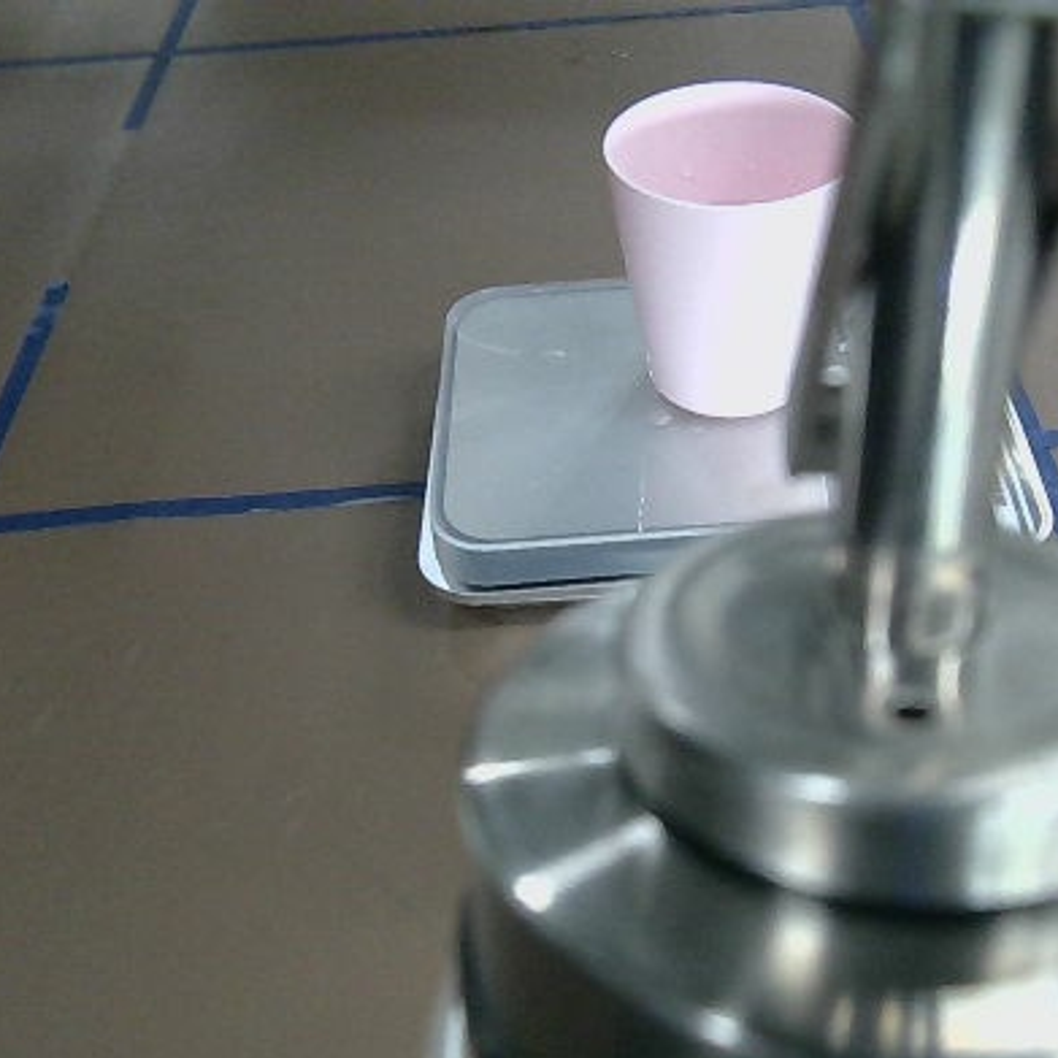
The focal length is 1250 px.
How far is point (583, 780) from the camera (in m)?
0.16
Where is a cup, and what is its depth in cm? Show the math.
Position in the image: (726, 169)
Endpoints: (668, 398), (738, 81)
Apparent size = √((738 − 668)² + (398 − 81)²) = 325 px
Real size ≈ 10.0 cm
Depth = focal length × real size ÷ apparent size = 1250 × 10.0 ÷ 325 = 38.5 cm
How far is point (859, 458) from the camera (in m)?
0.15
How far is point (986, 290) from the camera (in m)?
0.14
